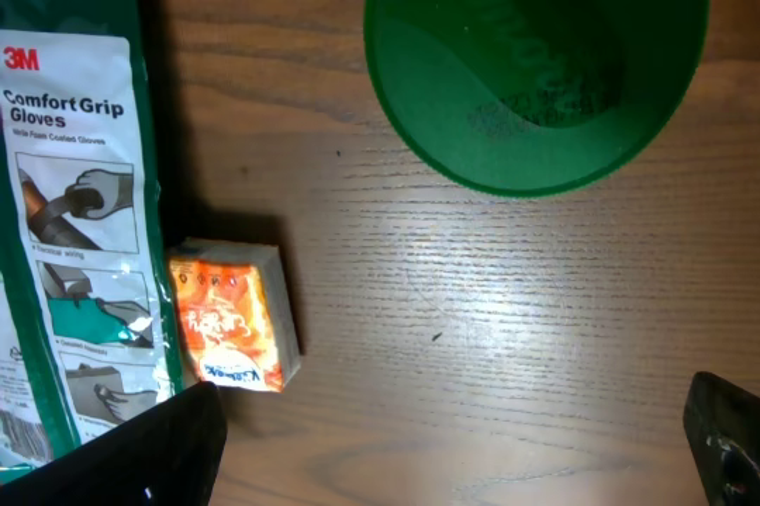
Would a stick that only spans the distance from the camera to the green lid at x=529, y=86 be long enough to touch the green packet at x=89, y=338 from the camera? no
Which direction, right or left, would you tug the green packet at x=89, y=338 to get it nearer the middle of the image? right
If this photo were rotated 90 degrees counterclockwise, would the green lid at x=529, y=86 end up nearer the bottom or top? top
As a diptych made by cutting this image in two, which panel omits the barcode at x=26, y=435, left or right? right
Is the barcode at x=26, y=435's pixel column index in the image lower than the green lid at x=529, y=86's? yes
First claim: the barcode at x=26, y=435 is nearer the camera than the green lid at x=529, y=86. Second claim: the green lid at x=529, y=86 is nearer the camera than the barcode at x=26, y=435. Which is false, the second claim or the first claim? the first claim
